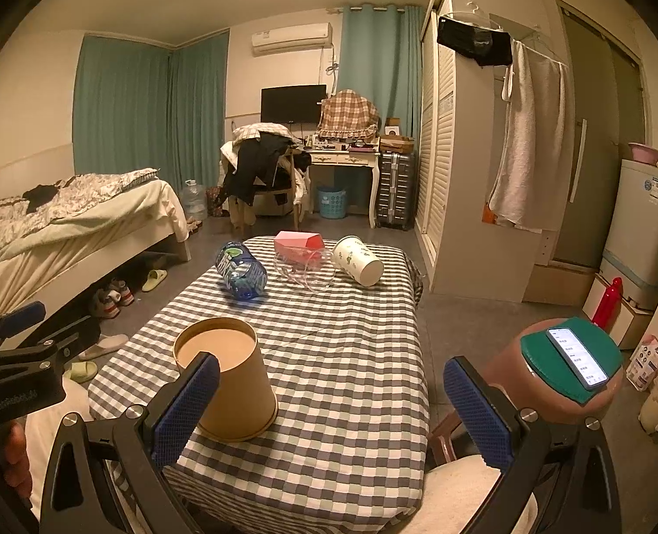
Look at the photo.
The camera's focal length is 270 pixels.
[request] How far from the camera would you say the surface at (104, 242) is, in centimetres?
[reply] Its depth is about 102.6 cm.
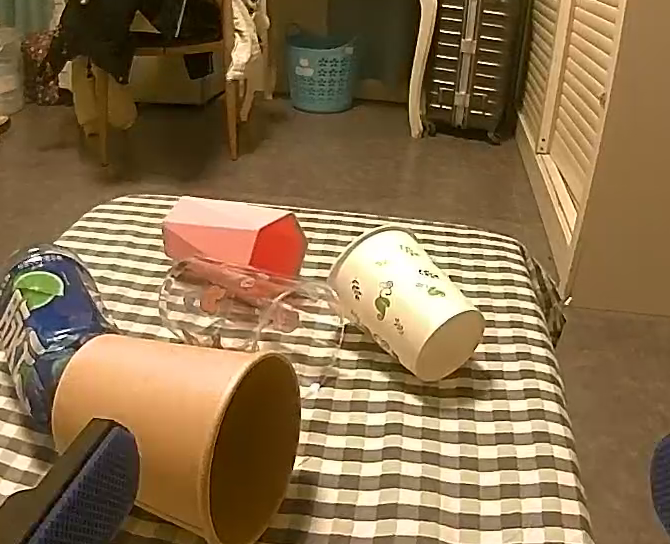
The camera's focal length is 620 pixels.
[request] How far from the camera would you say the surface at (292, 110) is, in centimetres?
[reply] Its depth is about 257.9 cm.
